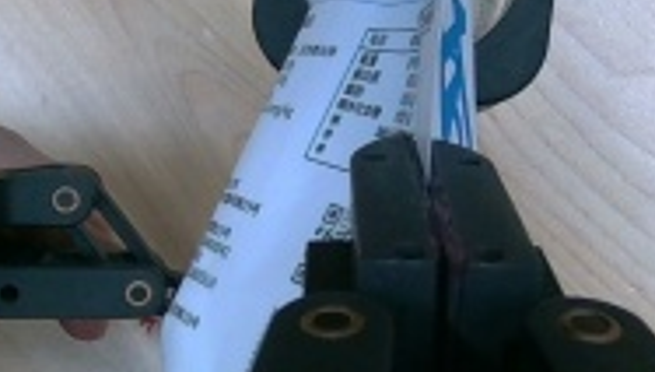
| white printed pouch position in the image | (x=366, y=85) |
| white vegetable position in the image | Not in frame |
